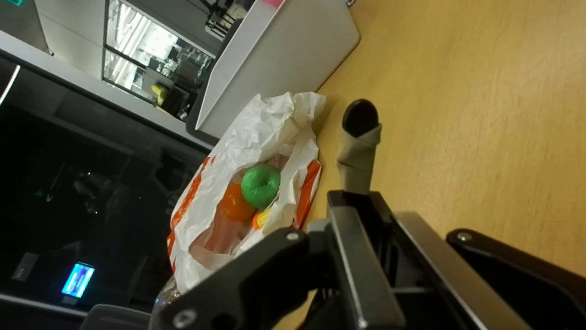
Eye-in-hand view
Input: distance from camera to the spot at 419,198, in m?
Output: About 0.36 metres.
Input: What is the distance between the camera and the spot at 108,49, in m?
Output: About 5.27 metres.
Input: Camera-to-spot at 250,141 range, in m?
Output: About 0.58 metres.
Input: For this image, is the camera closer to the spot at 346,48 or not, when compared with the spot at 67,112? Answer yes or no.
Output: Yes.
Input: So how far away from us is the spot at 10,103 in this picture, in m?
Output: About 3.54 metres.
Input: Find the depth of the spot at 92,27. Report lengths in m.
Output: About 5.07 metres.
